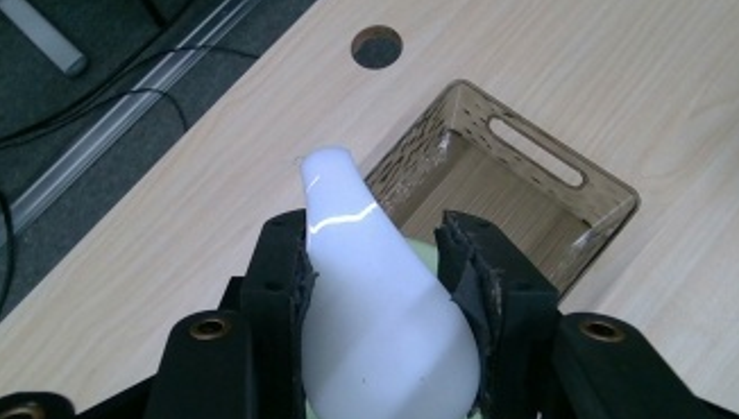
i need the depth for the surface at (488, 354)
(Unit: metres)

0.085 metres.

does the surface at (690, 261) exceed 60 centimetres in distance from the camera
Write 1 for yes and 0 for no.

0

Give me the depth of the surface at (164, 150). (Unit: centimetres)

116.4 centimetres.

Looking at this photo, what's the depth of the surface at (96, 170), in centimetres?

115.8 centimetres.

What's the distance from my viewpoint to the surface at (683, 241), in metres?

0.404 metres.

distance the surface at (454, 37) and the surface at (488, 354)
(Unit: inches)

17.2 inches.

